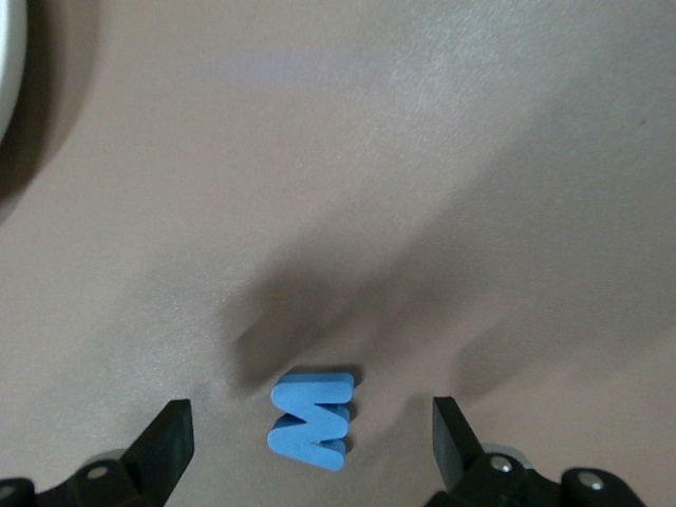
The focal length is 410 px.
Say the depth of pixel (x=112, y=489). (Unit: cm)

From the lens, pixel (x=112, y=489) is about 9.6 centimetres away.

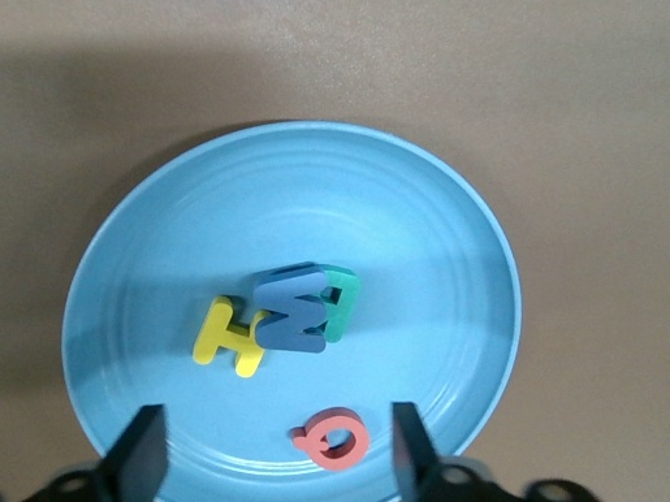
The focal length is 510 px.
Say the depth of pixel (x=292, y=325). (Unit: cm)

From the lens, pixel (x=292, y=325) is about 22.2 centimetres away.

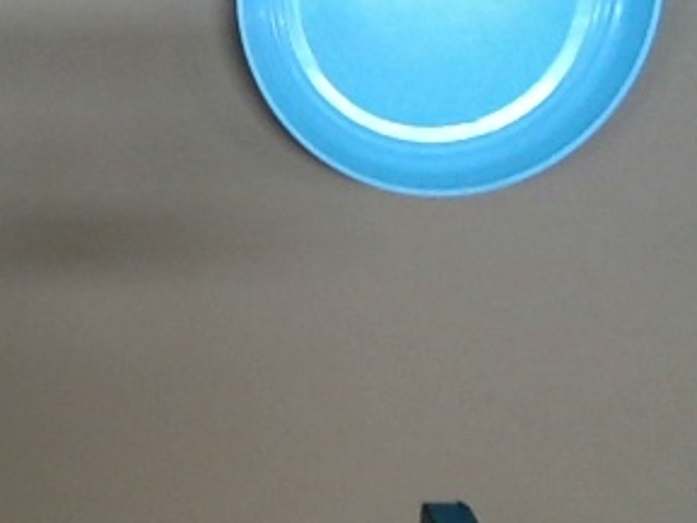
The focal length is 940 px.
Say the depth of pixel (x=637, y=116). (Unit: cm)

From the lens, pixel (x=637, y=116) is about 48.9 centimetres away.

